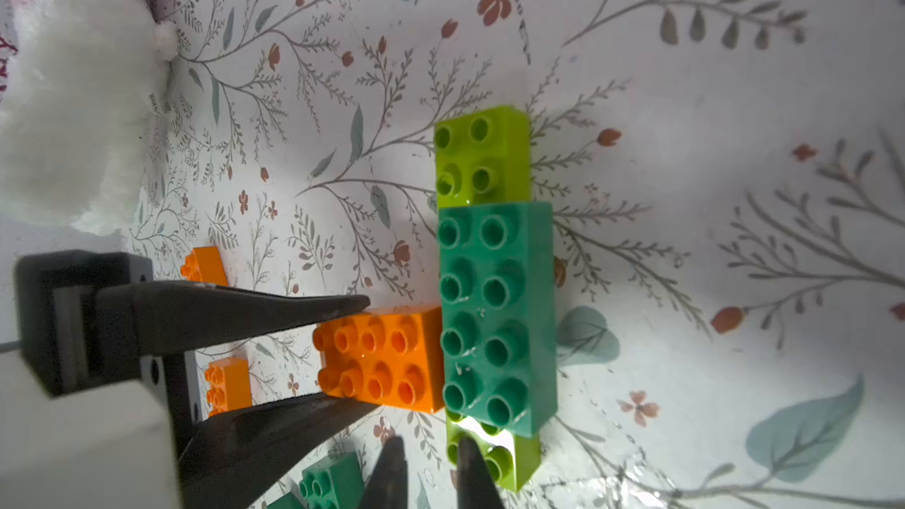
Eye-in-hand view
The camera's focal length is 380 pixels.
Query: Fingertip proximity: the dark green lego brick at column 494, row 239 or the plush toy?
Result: The dark green lego brick
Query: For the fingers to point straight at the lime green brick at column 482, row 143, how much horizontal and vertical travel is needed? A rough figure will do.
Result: 1 inch right / 2 inches up
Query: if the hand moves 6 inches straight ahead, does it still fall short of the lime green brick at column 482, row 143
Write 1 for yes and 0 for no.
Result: 0
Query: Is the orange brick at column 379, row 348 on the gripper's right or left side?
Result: Left
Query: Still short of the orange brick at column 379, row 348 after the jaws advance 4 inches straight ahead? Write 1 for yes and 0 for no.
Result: 0
